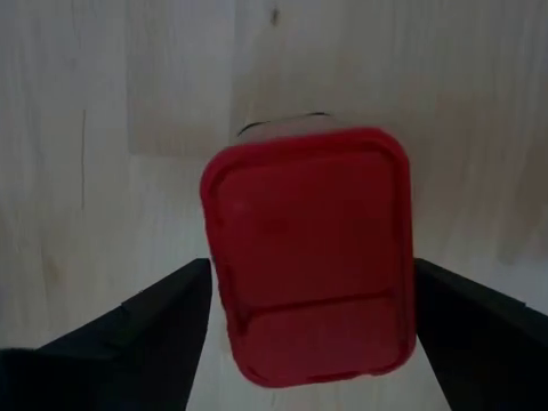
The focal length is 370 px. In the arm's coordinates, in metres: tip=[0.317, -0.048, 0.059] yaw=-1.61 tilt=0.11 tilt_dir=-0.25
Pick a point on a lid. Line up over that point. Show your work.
Lid: at (307, 193)
Spot straight below the gripper: (308, 269)
Error right in the image ≈ -0.004 m
Error up in the image ≈ 0.028 m
Image right, in the arm's axes = (cos(yaw), sin(yaw)) = (cos(-1.61), sin(-1.61)) = (-0.039, -0.999)
Image up, in the arm's axes = (-sin(yaw), cos(yaw)) = (0.999, -0.039)
Move = error right × image right + error up × image up = -0.004 × (-0.039, -0.999) + 0.028 × (0.999, -0.039) = (0.028, 0.003) m
Goal = tip + move = (0.317, -0.048) + (0.028, 0.003) = (0.345, -0.045) m
Length of the move = √(0.028² + 0.003²) = 0.028 m
Lined up already (within 0.02 m)? 0.028 ≥ 0.02, so no
